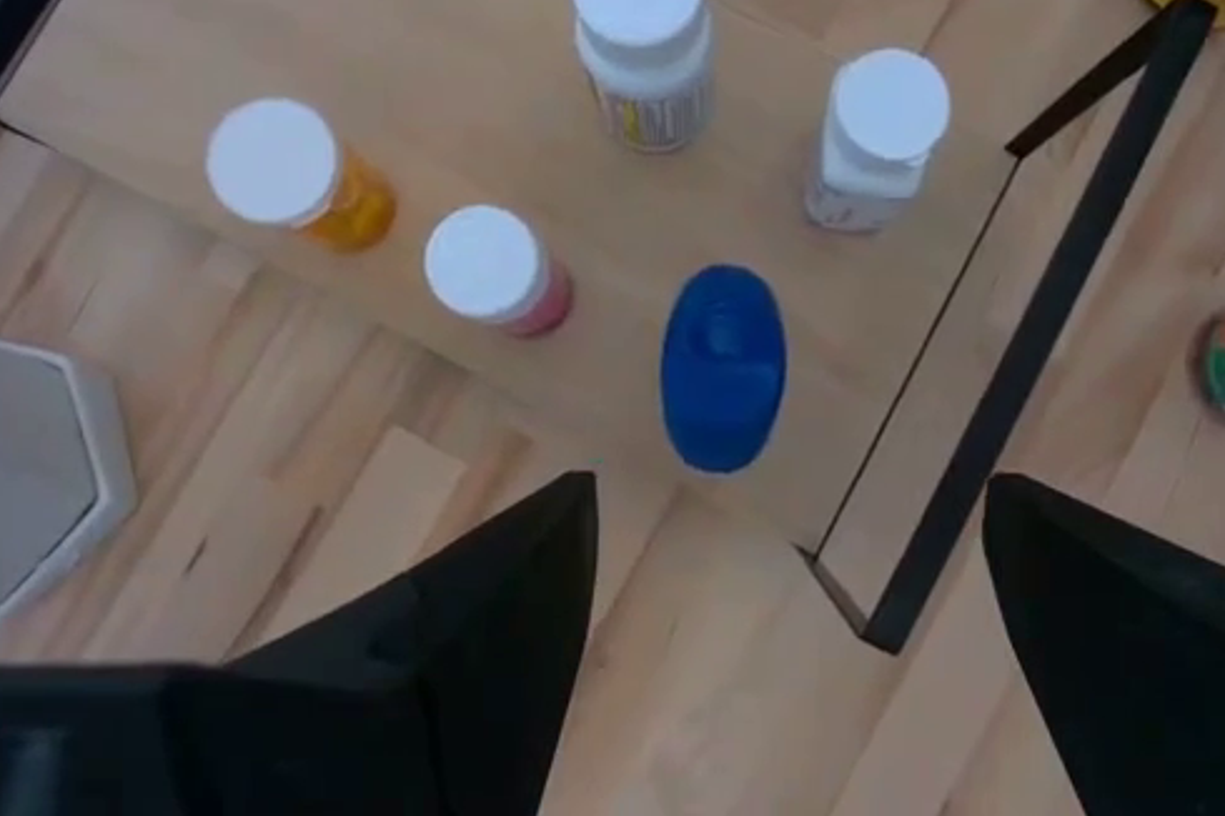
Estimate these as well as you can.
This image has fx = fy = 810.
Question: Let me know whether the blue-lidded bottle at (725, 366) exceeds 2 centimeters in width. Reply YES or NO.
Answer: YES

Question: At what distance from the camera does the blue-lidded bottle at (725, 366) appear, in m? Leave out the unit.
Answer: 0.256

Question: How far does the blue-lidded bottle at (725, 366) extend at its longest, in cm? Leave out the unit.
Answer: 7.0

